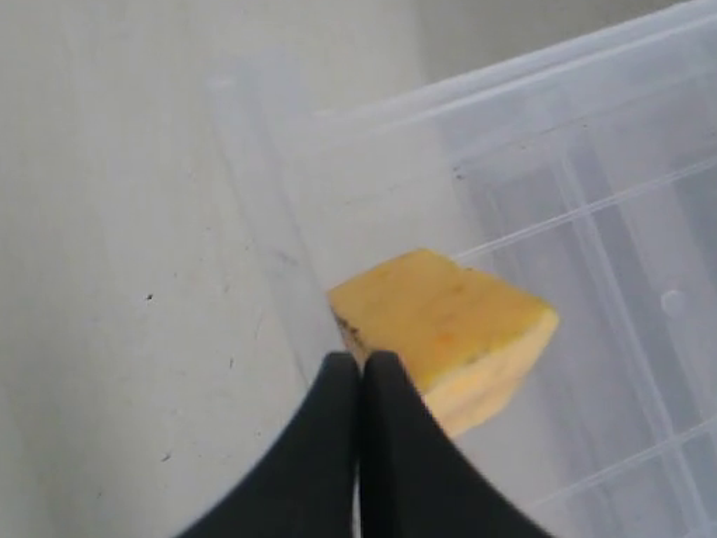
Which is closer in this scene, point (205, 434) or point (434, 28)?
point (205, 434)

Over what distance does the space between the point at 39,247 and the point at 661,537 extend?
28.8 centimetres

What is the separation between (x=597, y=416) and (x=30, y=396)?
0.241m

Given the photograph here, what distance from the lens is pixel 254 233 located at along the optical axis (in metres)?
0.298

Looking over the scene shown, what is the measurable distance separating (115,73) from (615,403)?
266 millimetres

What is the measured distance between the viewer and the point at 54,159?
0.278 metres

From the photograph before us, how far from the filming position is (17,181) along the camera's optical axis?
27.1cm

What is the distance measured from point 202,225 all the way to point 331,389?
0.201 metres

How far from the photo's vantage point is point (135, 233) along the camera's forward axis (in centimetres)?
28.2

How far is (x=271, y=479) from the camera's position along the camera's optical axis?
3.21 inches

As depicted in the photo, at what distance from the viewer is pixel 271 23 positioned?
329 millimetres

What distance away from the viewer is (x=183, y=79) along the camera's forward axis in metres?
0.305

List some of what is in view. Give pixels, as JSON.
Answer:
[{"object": "yellow sponge", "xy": [446, 318]}, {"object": "open top drawer", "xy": [559, 52]}]

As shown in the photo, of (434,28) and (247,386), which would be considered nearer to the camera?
(247,386)

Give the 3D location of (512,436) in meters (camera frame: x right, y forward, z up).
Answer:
(0.070, 0.321, -0.076)

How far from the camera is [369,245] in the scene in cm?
32.0

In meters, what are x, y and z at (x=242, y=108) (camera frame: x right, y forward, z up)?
(-0.052, 0.309, 0.072)

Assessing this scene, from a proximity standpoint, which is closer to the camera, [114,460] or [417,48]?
[114,460]
